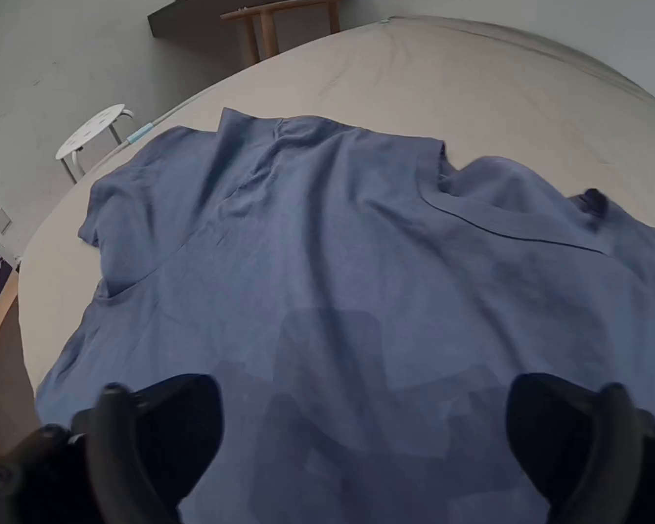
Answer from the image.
1. Report the depth value at the surface at (264, 329).
approximately 14.3 centimetres
2. Say the depth of the surface at (133, 136).
approximately 36.0 centimetres
3. Is the surface at (314, 18) nearer to the point the photo was taken from than the surface at (518, 289)?
no
4. what is distance between the surface at (508, 348) and the surface at (314, 18)
approximately 159.7 centimetres
5. Estimate the distance between the camera and the surface at (508, 348).
approximately 11.8 centimetres
6. The surface at (361, 395) is how far from the camera?
approximately 12.3 centimetres
7. Is the surface at (158, 105) less than 300 centimetres out from the lens?
yes
8. how far between the surface at (264, 329) and the surface at (133, 136)
approximately 43.4 centimetres
